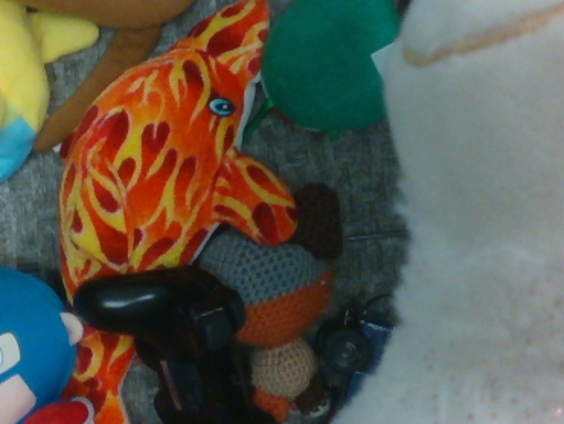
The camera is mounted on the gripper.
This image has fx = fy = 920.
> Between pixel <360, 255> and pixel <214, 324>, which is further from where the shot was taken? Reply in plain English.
The farther one is pixel <360, 255>.
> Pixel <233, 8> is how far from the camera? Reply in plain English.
Estimated at 22.7 in.
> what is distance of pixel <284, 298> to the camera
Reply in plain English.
Roughly 21.8 in.
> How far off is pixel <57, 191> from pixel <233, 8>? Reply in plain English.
approx 6.6 in
